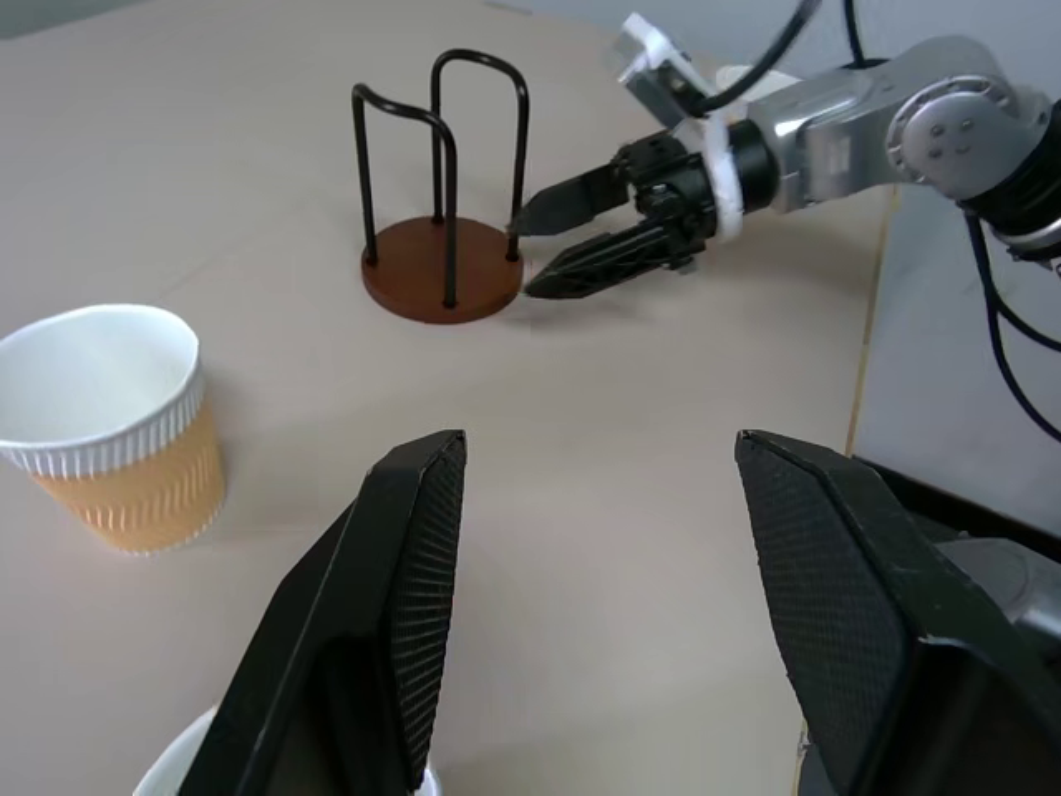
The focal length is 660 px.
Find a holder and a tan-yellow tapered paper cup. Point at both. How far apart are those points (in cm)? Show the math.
Holder: pixel (415, 266), depth ≈ 41.9 cm
Tan-yellow tapered paper cup: pixel (105, 410), depth ≈ 27.1 cm
Gap in the image plane ≈ 13.8 cm
Depth gap = 41.9 − 27.1 = 14.8 cm
Total distance = √(gap in the image plane² + depth gap²) = √(13.8² + 14.8²) = 20.2 cm
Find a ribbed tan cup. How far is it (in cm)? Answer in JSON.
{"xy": [153, 504], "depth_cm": 26.0}
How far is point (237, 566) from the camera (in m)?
0.29
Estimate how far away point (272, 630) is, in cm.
6.4
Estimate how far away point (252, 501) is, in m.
0.31
